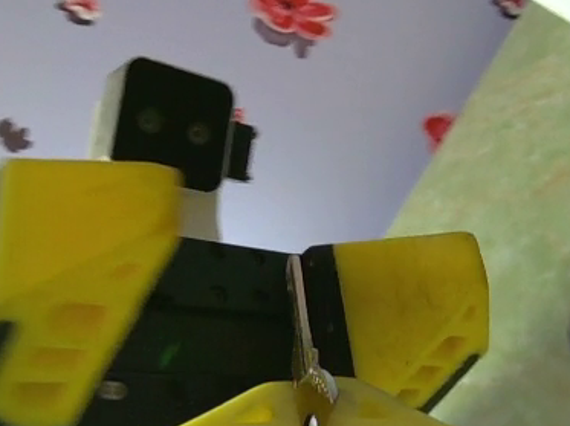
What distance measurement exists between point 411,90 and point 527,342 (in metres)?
0.413

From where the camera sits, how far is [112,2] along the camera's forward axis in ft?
2.140

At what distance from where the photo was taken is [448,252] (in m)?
0.157

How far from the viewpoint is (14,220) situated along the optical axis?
108 mm

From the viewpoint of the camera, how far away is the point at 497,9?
709 mm

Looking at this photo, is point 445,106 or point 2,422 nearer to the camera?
point 2,422

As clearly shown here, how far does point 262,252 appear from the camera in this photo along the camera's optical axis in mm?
208

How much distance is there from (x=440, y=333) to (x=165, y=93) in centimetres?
12.0

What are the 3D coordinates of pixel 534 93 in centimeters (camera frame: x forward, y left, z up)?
(52.2, -22.4, 10.7)

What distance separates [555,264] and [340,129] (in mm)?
370

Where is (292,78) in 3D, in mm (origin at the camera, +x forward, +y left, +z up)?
(693, -9, 158)

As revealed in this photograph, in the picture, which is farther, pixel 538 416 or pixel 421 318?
pixel 538 416

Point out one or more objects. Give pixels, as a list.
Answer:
- key [298, 310]

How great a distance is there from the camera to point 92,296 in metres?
0.109

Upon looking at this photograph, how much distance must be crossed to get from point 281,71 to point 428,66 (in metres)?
0.180

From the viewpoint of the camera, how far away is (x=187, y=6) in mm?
663

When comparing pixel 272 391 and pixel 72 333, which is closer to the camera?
pixel 272 391

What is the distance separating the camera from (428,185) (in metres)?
0.628
